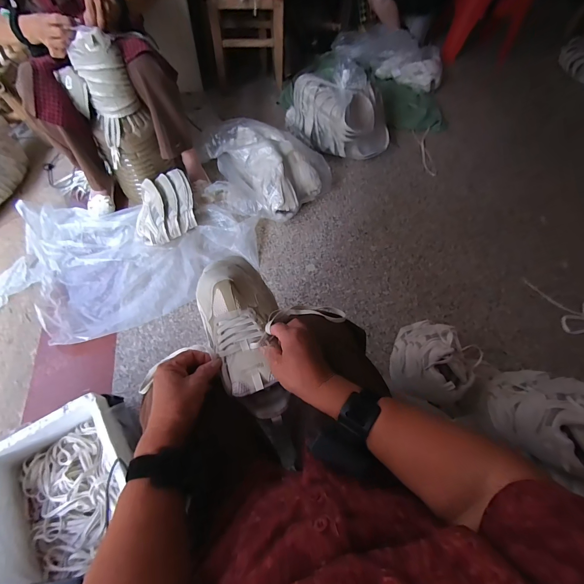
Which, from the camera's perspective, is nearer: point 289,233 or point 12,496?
point 12,496

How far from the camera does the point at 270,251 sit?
3.583ft

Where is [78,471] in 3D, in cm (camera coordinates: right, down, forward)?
(-45.2, 38.1, 65.1)

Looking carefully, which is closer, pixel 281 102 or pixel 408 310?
pixel 408 310

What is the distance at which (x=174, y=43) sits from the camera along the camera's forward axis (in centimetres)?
134.4

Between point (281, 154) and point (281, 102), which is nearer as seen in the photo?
point (281, 154)

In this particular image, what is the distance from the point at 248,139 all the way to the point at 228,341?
0.94 meters

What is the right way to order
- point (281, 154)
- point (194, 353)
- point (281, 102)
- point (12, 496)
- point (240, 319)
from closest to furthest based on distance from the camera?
point (194, 353)
point (240, 319)
point (12, 496)
point (281, 154)
point (281, 102)

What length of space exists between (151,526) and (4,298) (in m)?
1.05

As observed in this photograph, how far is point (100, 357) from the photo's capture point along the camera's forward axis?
2.922 feet

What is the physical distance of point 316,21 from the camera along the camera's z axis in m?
1.78

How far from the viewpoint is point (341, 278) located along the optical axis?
1.05m

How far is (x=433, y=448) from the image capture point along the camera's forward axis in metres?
0.30

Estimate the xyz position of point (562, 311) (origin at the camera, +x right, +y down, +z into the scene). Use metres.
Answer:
(0.867, 0.062, 0.985)

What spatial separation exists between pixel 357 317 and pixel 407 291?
0.20 metres

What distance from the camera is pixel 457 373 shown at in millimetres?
667

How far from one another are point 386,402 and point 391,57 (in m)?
1.96

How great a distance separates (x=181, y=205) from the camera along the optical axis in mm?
1026

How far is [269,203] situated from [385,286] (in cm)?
49.4

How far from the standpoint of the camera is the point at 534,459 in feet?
1.84

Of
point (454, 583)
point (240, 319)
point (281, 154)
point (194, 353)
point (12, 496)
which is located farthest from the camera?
point (281, 154)

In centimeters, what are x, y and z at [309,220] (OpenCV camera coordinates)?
(6.9, -27.4, 117.4)

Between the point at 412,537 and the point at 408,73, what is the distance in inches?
80.87
